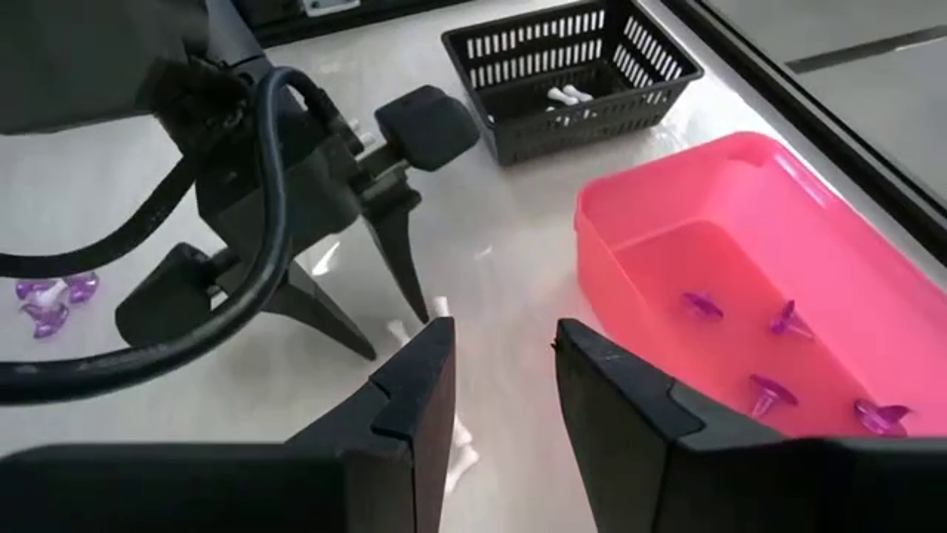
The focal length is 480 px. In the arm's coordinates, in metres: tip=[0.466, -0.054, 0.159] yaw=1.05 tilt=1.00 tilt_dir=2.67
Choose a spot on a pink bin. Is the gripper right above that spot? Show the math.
Pink bin: at (718, 222)
Going straight down, the gripper lands at: (516, 491)
Offset right in the image ≈ 0.138 m
Offset up in the image ≈ 0.156 m
Image right, in the arm's axes = (cos(yaw), sin(yaw)) = (cos(1.05), sin(1.05)) = (0.498, 0.867)
Image up, in the arm's axes = (-sin(yaw), cos(yaw)) = (-0.867, 0.498)
Move = offset right × image right + offset up × image up = 0.138 × (0.498, 0.867) + 0.156 × (-0.867, 0.498) = (-0.067, 0.197) m
Target = tip + move = (0.466, -0.054) + (-0.067, 0.197) = (0.399, 0.143) m
Length of the move = √((-0.067)² + 0.197²) = 0.208 m
Lined up (within 0.02 m)? 0.208 ≥ 0.02, so no
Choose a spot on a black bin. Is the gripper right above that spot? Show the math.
Black bin: at (589, 45)
Going straight down, the gripper lands at: (516, 491)
Offset right in the image ≈ 0.075 m
Offset up in the image ≈ 0.327 m
Image right, in the arm's axes = (cos(yaw), sin(yaw)) = (cos(1.05), sin(1.05)) = (0.498, 0.867)
Image up, in the arm's axes = (-sin(yaw), cos(yaw)) = (-0.867, 0.498)
Move = offset right × image right + offset up × image up = 0.075 × (0.498, 0.867) + 0.327 × (-0.867, 0.498) = (-0.246, 0.228) m
Target = tip + move = (0.466, -0.054) + (-0.246, 0.228) = (0.220, 0.174) m
Length of the move = √((-0.246)² + 0.228²) = 0.335 m
Lined up (within 0.02 m)? 0.335 ≥ 0.02, so no
